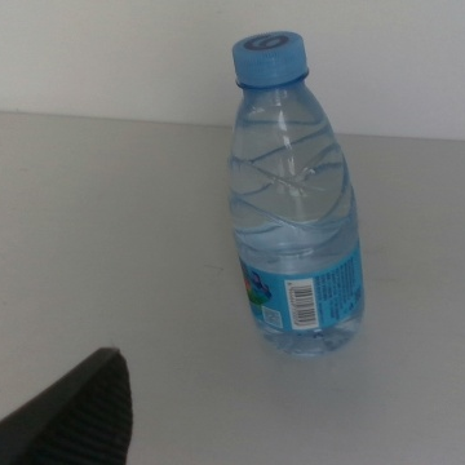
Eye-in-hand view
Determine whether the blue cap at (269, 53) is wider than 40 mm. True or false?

false

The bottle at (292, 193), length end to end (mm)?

approximately 163 mm

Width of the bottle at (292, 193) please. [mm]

approximately 58 mm

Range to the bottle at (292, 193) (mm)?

approximately 263 mm

